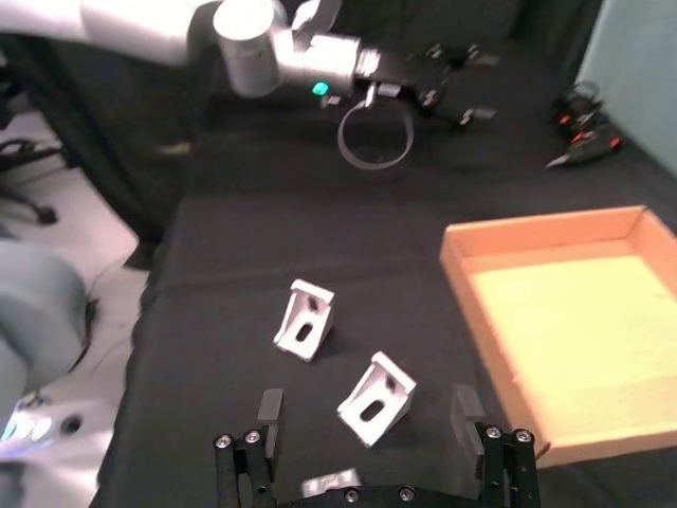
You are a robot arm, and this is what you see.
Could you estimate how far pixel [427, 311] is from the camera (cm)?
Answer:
36.5 cm
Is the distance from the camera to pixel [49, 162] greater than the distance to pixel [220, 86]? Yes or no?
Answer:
yes
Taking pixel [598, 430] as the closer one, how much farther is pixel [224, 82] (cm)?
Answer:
37.3 cm
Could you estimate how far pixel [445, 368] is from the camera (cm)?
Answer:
32.7 cm
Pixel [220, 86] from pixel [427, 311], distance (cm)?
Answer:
50.7 cm
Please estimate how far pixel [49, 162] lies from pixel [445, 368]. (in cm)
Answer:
202.8 cm
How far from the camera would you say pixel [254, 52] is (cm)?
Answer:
42.4 cm
